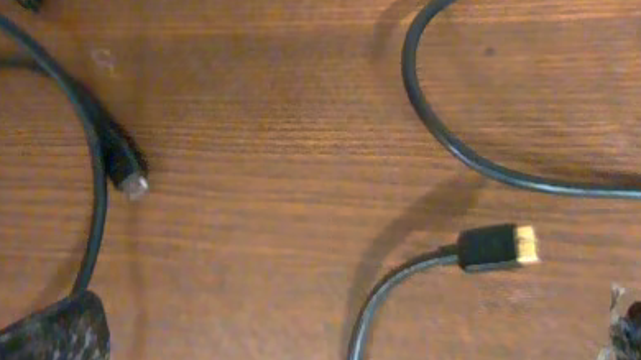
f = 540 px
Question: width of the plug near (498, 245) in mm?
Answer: 16 millimetres

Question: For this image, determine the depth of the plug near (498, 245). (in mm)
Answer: 197 millimetres

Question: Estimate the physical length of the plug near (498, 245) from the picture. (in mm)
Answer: 30 millimetres

